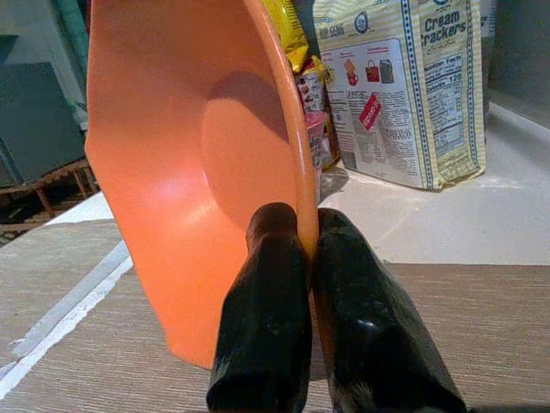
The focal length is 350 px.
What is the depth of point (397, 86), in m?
0.29
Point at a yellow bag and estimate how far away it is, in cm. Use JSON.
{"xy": [404, 90], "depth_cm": 29.0}
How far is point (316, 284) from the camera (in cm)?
7.1
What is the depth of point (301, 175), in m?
0.08
